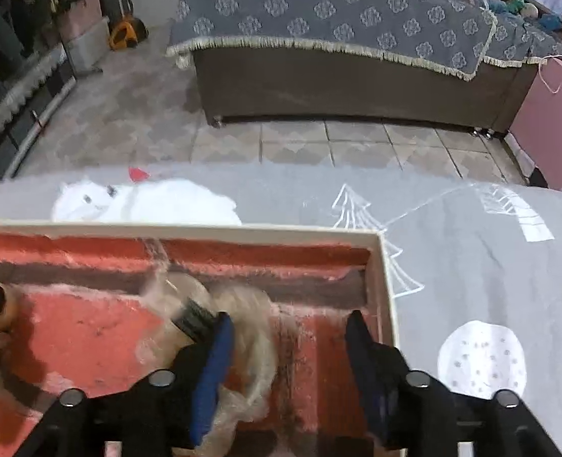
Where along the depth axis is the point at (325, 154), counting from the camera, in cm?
135.9 centimeters.
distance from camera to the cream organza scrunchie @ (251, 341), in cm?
12.5 centimeters.
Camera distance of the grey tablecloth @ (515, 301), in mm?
153 millimeters.
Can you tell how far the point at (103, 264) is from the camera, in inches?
6.9 inches.
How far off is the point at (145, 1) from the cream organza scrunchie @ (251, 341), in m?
3.484 meters.
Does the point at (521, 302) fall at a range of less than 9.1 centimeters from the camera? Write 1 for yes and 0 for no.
0
